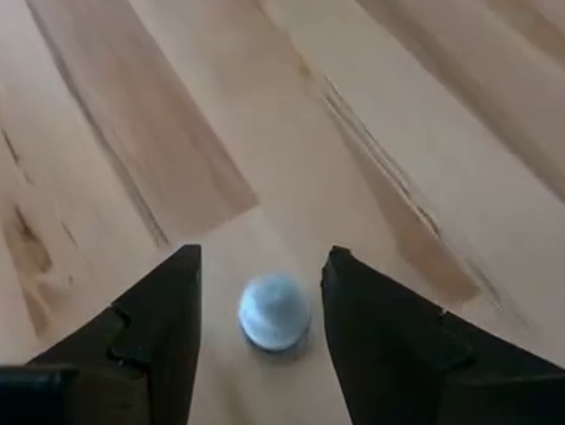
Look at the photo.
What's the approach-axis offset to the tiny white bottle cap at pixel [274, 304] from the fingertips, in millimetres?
8 millimetres
